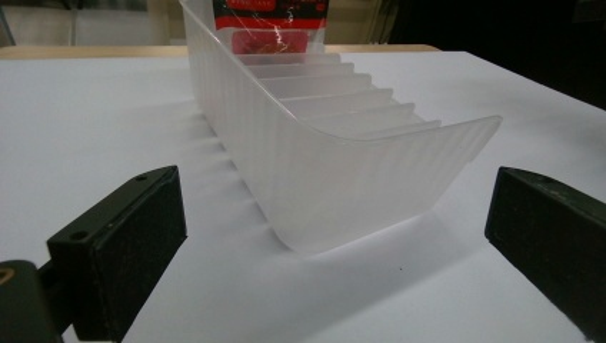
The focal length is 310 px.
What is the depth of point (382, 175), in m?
0.152
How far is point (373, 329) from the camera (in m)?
0.159
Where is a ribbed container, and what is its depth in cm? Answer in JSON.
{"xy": [348, 166], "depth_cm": 13.6}
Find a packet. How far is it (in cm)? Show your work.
Location: (263, 26)
Edges: (216, 27), (325, 27)
Apparent span = 325 - 216 = 109 px
Real span ≈ 9.8 cm
Depth = focal length · real span / apparent span = 310 · 9.8 / 109 = 27.9 cm
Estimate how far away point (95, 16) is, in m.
2.467
